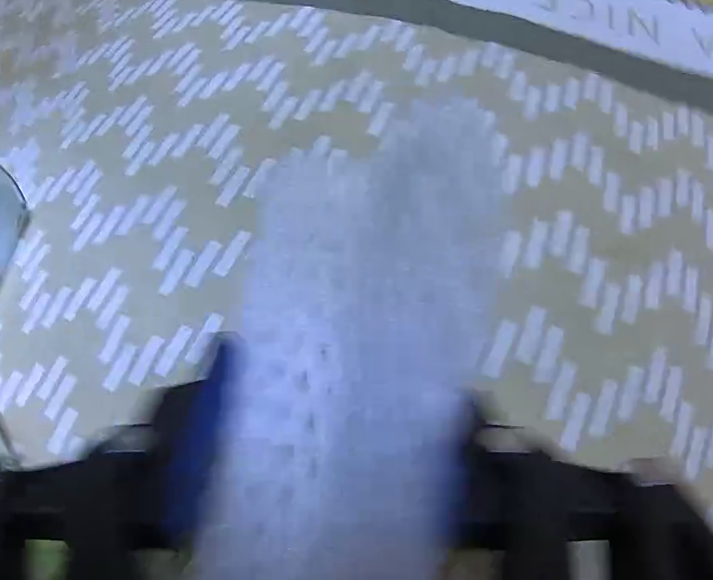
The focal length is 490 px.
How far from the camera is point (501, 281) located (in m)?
0.137

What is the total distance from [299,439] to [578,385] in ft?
0.247

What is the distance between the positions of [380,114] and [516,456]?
0.407 ft

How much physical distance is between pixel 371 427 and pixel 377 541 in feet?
0.095

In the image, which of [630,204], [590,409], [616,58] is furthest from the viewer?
[616,58]

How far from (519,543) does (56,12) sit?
0.319m

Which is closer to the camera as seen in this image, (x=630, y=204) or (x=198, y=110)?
(x=630, y=204)

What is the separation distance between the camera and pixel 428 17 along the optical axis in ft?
0.598

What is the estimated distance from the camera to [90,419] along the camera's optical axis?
0.129m

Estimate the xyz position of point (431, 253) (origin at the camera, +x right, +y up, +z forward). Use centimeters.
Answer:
(2.2, 1.0, 14.2)

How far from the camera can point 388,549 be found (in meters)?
0.105

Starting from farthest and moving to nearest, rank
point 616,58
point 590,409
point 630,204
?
point 616,58 → point 630,204 → point 590,409

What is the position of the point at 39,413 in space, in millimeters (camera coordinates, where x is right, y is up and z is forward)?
(-98, -43, 130)

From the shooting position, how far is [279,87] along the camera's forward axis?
172 mm

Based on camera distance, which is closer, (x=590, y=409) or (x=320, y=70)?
(x=590, y=409)

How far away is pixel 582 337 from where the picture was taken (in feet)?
0.424

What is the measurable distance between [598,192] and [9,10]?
1.165 ft

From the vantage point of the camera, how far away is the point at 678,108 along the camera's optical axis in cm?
15.6

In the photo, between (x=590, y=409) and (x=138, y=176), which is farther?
(x=138, y=176)

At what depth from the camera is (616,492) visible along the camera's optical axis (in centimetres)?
7.1

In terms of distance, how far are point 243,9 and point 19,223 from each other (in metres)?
0.137

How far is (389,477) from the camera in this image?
0.114m

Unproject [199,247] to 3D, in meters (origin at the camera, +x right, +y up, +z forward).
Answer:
(-0.049, 0.013, 0.148)
